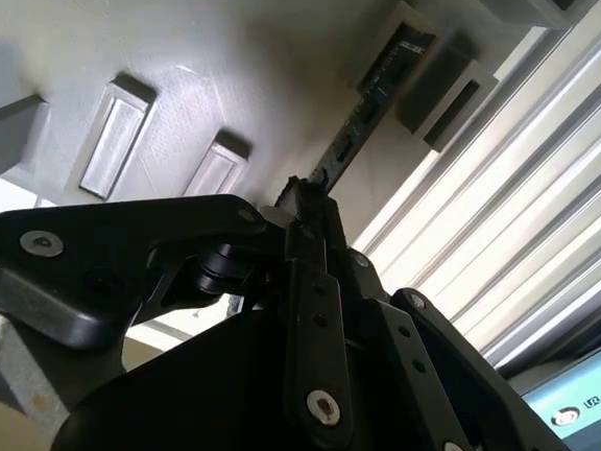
The estimated depth of the holder plate seen at (x=233, y=50) from the camera is 168mm.
The distance between the lens and the point at (x=579, y=298) is 261mm.
The z-distance from the camera to the point at (x=460, y=12) is 167mm.
The range from the camera to the point at (x=237, y=421) is 64mm.
